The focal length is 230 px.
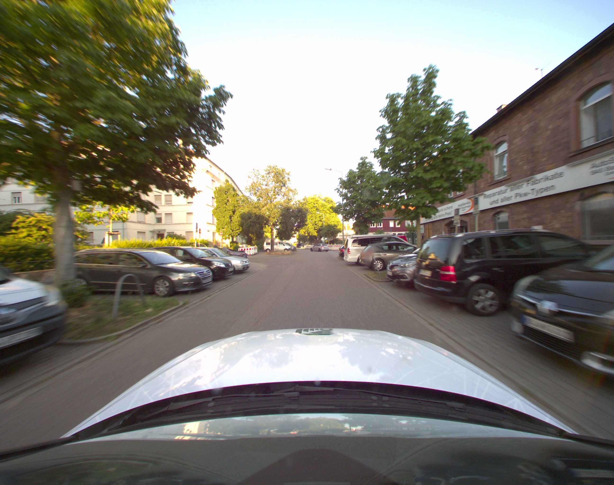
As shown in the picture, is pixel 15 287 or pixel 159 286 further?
pixel 159 286

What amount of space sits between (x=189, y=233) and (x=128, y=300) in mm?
34773

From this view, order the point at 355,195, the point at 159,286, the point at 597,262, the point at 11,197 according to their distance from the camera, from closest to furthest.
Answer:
the point at 597,262 → the point at 159,286 → the point at 355,195 → the point at 11,197

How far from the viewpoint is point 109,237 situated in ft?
106

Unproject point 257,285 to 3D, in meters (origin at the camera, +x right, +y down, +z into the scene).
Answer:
(-2.09, 1.68, 8.87)

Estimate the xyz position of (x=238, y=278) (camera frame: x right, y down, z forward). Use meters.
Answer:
(-3.38, 1.71, 10.61)

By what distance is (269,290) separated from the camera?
770cm

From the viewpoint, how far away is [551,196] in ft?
32.0

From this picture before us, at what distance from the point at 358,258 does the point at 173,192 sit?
10456 mm

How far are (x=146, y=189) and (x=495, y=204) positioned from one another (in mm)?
16244

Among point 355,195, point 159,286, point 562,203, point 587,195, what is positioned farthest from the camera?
point 355,195

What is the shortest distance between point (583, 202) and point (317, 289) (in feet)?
34.8

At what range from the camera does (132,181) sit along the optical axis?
7.03 m

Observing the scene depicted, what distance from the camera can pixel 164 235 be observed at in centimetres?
3717

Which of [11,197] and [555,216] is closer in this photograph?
[555,216]

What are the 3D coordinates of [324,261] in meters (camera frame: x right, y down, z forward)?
(1.11, 1.66, 18.64)

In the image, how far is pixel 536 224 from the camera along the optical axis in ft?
34.4

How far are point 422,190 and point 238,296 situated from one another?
25.7ft

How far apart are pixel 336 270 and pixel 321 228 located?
53.4 m

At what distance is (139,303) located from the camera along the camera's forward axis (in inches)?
226

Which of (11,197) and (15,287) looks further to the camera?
(11,197)

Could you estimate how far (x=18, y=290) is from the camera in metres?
3.09

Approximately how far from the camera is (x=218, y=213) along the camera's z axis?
112 ft
